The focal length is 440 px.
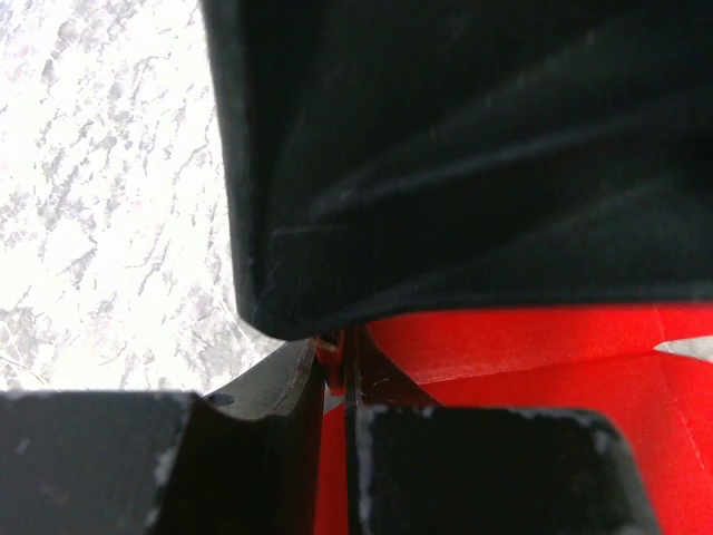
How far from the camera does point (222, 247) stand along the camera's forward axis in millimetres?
172

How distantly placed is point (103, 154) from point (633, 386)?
230 mm

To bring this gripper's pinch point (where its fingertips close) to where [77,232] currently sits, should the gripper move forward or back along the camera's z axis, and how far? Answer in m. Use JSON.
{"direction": "forward", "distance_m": 0.023}

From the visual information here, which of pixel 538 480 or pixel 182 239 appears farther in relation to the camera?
pixel 182 239

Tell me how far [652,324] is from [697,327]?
0.018m

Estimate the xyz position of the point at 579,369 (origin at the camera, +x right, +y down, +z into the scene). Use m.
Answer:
(0.085, 0.038, 0.164)

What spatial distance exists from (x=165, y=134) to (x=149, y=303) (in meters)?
0.072

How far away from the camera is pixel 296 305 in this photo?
0.072 metres

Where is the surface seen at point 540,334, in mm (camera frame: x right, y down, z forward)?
(72, 25, 167)

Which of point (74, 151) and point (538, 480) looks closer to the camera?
point (538, 480)

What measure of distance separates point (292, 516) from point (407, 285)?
44 mm

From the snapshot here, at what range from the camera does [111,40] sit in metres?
0.194

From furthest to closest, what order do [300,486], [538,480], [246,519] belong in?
[300,486]
[246,519]
[538,480]

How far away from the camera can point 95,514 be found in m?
0.029

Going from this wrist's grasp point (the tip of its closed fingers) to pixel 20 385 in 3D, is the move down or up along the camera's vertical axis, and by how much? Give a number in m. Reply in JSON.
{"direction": "down", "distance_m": 0.024}

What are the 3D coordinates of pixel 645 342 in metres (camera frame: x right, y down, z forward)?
(0.113, 0.028, 0.168)

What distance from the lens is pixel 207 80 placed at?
0.190 metres

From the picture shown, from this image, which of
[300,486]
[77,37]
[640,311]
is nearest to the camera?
[300,486]

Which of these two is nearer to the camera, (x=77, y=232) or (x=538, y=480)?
(x=538, y=480)

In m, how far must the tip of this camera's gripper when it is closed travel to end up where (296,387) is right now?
0.066

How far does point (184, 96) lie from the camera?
18.8cm

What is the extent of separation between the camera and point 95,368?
160 millimetres

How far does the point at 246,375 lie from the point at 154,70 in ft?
0.535

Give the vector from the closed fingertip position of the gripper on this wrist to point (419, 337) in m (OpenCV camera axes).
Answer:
(0.030, 0.008, 0.016)

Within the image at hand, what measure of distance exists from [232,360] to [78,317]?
0.202 feet

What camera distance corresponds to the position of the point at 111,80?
0.189 metres

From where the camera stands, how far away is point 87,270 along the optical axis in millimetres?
169
